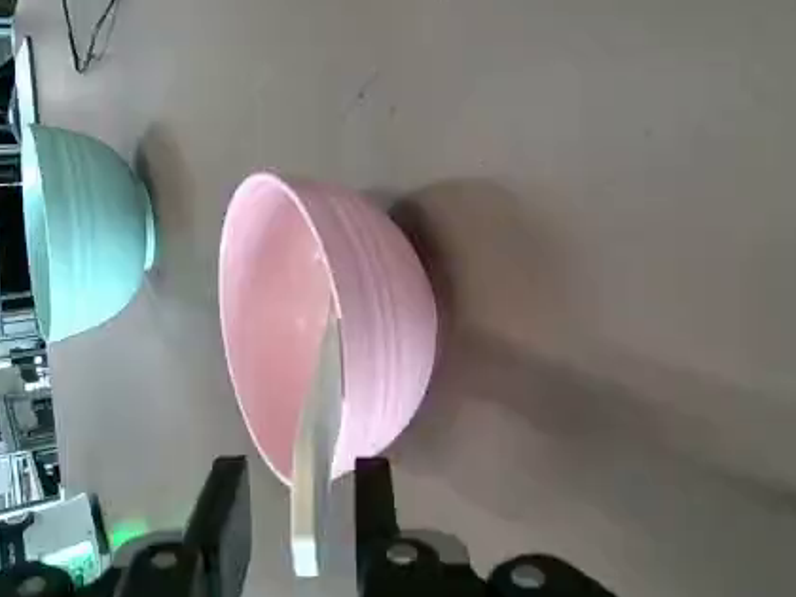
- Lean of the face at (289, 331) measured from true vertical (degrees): 28
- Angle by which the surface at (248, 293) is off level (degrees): 69
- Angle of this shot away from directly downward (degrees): 59
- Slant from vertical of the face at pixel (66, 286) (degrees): 14
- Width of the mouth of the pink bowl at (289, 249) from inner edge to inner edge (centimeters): 11.4
